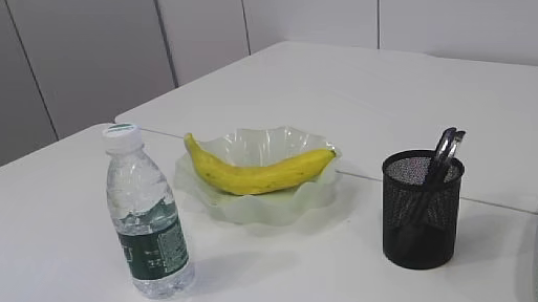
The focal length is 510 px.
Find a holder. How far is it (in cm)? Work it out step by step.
Location: (421, 210)
Edge pixels: (423, 150), (423, 268)
Span in pixels = 268 − 150 = 118 px
Real span ≈ 12.9 cm
Depth = focal length × real span / span in pixels = 510 × 12.9 / 118 = 55.8 cm
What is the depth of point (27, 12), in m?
1.320
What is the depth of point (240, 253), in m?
0.596
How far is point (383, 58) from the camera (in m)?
1.205
